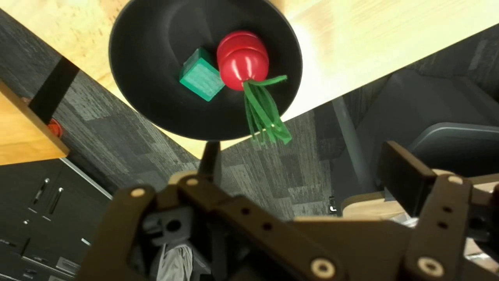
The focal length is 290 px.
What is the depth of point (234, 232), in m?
0.09
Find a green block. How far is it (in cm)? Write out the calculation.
Location: (200, 75)
Endpoints: (186, 60), (219, 90)
Size in pixels = √((219 − 186)² + (90 − 60)²) = 45 px
Actual size ≈ 4.7 cm
Distance = focal length × actual size / size in pixels = 290 × 4.7 / 45 = 30.3 cm
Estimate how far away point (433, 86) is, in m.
1.18
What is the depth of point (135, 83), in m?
0.30
